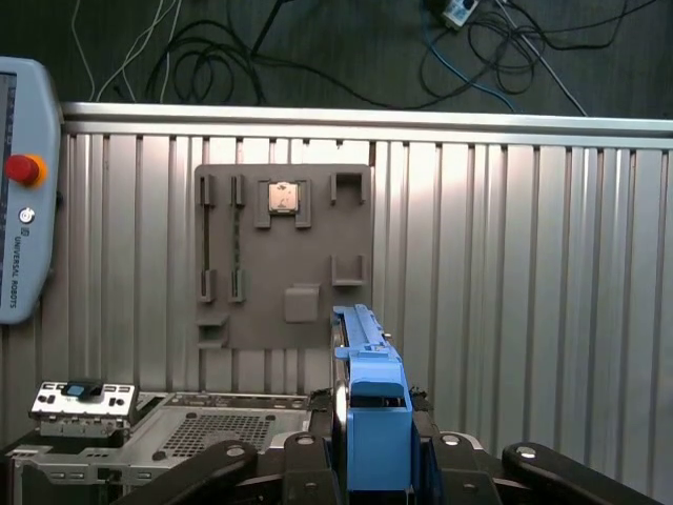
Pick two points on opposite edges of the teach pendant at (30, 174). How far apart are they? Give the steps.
Physical size ≈ 28.5 cm
Endpoints: (30, 60), (30, 316)
Apparent size = 316 - 60 = 256 px
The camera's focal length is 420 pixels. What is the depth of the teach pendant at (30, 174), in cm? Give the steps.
Depth = focal length × physical size / apparent size = 420 × 28.5 / 256 = 46.8 cm
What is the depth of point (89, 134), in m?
0.494
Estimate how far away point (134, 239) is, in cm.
49.4
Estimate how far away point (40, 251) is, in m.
0.460
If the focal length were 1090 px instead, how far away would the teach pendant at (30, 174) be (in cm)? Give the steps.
Depth = focal length × physical size / apparent size = 1090 × 28.5 / 256 = 121.3 cm
